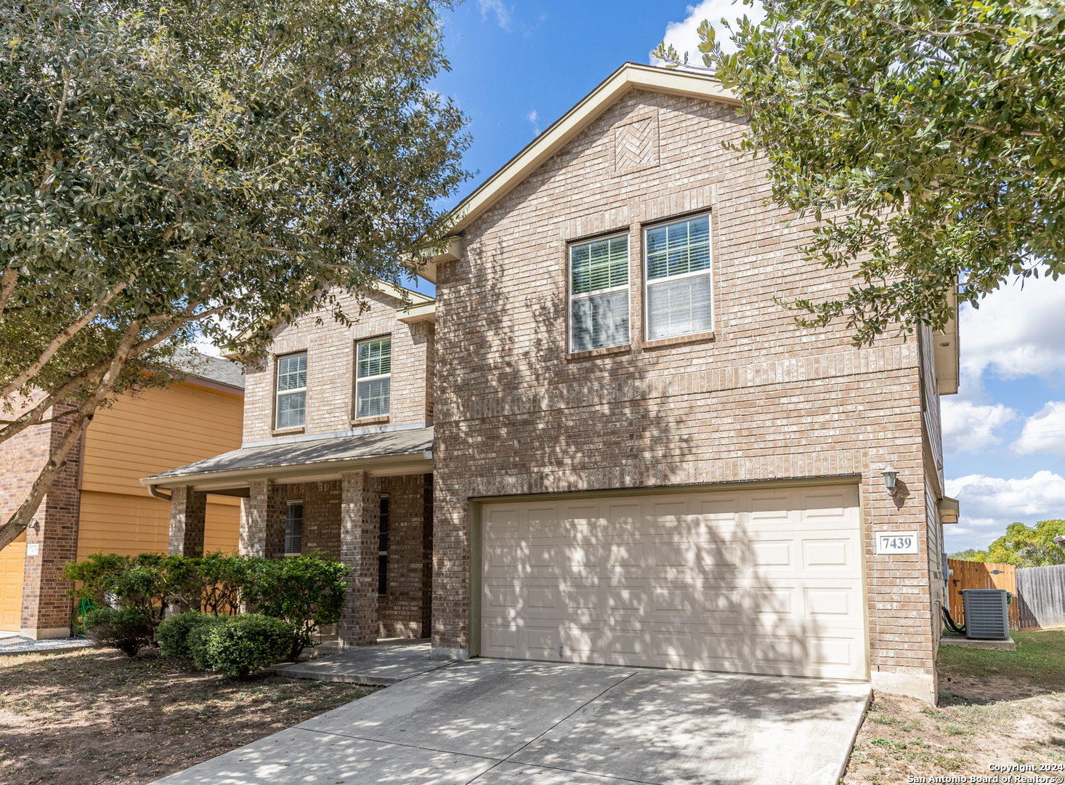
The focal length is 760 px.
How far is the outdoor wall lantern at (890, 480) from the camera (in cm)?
820.3
